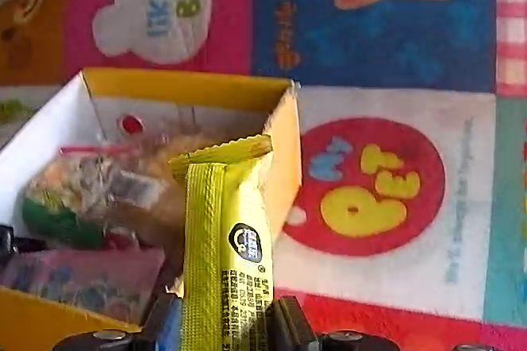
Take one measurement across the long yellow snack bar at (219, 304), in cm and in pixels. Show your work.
True size ≈ 1.9 cm
Edges: (182, 305), (269, 303)
Size in the image = sqrt((269 - 182)^2 + (305 - 303)^2) = 87 px
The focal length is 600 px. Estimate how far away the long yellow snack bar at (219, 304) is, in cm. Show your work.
Depth = focal length * true size / size in the image = 600 * 1.9 / 87 = 13.1 cm
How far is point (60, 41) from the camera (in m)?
0.575
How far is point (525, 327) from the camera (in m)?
0.284
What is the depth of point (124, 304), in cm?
25.8
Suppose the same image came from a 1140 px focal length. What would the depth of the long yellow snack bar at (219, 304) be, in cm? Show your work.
Depth = focal length * true size / size in the image = 1140 * 1.9 / 87 = 24.9 cm
